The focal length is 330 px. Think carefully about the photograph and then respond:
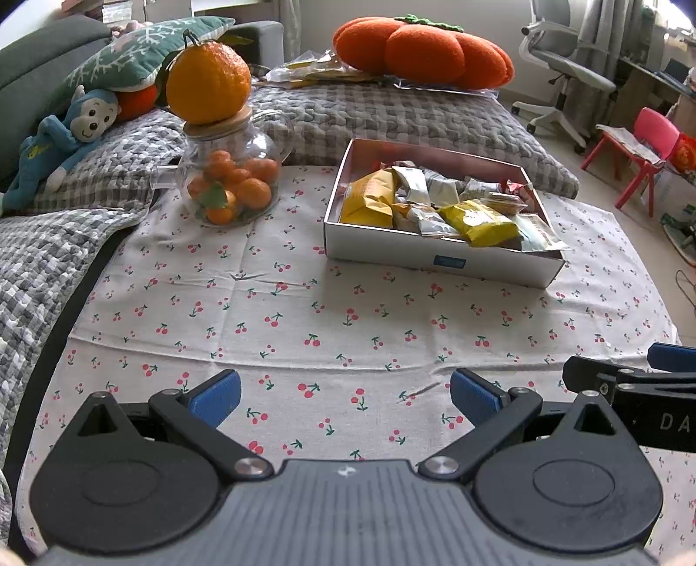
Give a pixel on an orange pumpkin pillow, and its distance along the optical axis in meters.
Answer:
[417,52], 0.412 meters

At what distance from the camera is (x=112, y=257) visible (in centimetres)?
33.6

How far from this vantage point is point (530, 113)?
1527 millimetres

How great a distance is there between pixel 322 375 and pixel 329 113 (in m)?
0.375

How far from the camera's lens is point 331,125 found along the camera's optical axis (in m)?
0.425

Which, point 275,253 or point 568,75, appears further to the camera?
point 568,75

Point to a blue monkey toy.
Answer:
(57,144)

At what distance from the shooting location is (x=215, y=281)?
0.316 metres

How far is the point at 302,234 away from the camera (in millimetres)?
356

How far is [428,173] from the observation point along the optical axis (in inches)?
14.67

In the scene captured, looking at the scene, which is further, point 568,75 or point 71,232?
point 568,75

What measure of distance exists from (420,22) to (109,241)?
0.649m

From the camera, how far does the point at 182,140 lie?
0.458 metres

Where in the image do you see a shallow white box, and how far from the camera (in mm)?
[443,260], 305 mm

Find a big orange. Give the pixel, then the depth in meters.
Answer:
(207, 87), 0.251 meters

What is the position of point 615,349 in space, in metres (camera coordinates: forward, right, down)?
(0.260, 0.297, 0.059)

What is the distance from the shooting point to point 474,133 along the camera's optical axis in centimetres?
42.1

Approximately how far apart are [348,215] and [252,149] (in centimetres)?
15.0

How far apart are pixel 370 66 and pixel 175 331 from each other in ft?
1.788

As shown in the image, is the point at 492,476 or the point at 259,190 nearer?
the point at 492,476

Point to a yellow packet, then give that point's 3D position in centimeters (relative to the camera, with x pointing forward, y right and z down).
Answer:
(478,224), at (28.1, 12.6, -6.7)

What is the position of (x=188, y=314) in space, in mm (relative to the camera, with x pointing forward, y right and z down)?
(292, -154, 18)
